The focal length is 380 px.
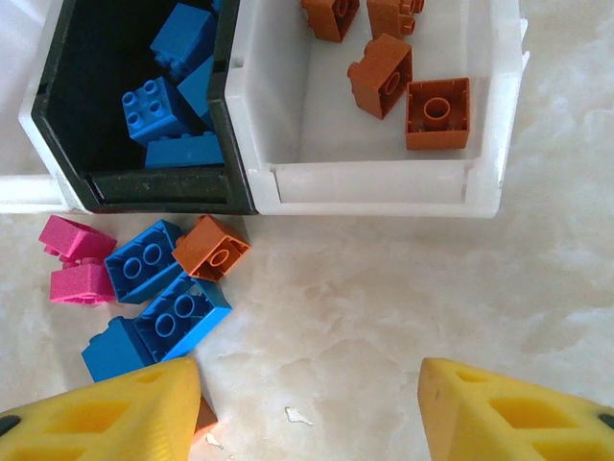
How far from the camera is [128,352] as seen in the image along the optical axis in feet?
0.680

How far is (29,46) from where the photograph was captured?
0.314 meters

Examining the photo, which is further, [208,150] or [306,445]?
[208,150]

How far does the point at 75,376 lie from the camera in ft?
0.827

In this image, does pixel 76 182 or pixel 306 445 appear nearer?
pixel 306 445

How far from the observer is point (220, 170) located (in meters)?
0.202

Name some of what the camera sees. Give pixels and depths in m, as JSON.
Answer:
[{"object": "black container", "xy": [154, 187], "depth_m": 0.220}]

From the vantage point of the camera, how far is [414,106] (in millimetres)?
206

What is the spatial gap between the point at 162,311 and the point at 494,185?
192 mm

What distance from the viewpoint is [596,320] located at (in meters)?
0.175

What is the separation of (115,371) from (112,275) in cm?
5.9

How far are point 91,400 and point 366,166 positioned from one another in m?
0.143

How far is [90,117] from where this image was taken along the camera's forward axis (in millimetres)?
231

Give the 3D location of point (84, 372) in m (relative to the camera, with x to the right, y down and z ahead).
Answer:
(-0.149, 0.092, 0.250)

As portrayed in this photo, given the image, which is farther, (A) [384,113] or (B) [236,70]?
(A) [384,113]

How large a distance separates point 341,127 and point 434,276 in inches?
4.16

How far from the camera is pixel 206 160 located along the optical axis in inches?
8.62

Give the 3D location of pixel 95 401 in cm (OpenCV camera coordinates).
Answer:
(-3.9, 3.1, 7.0)
